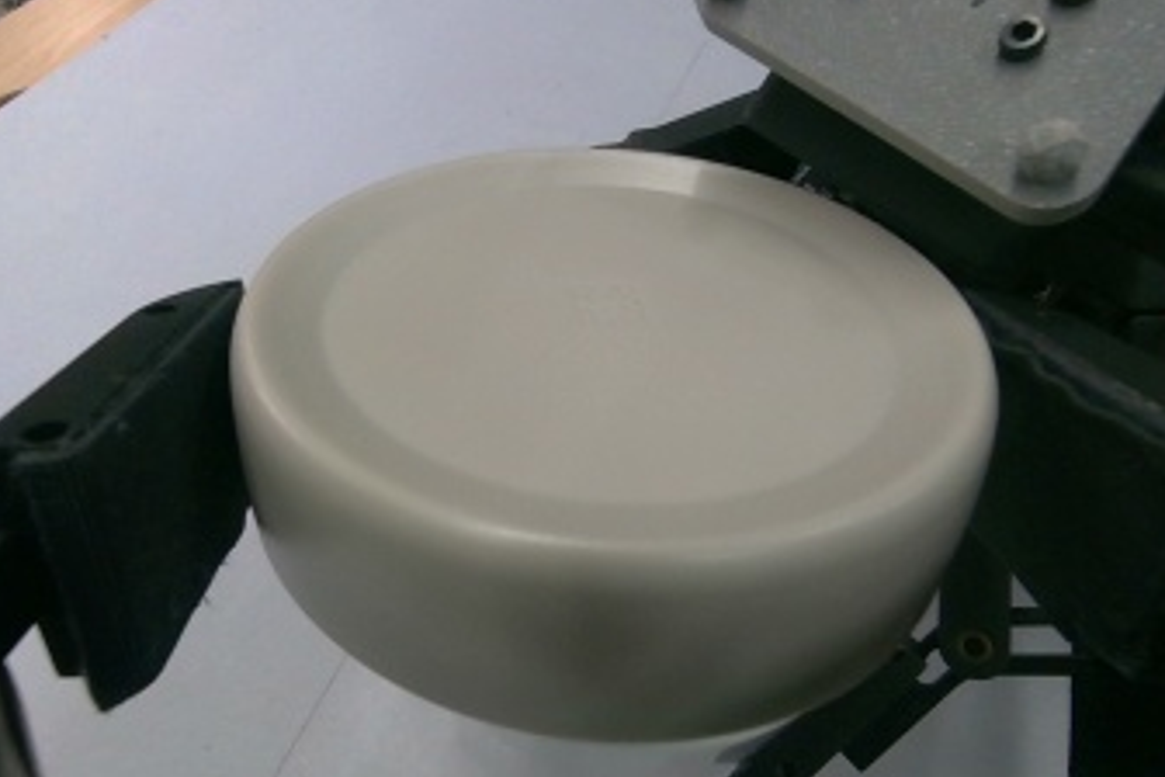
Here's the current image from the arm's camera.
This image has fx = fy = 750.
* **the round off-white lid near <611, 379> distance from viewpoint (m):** 0.074
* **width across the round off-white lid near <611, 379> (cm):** 7.0
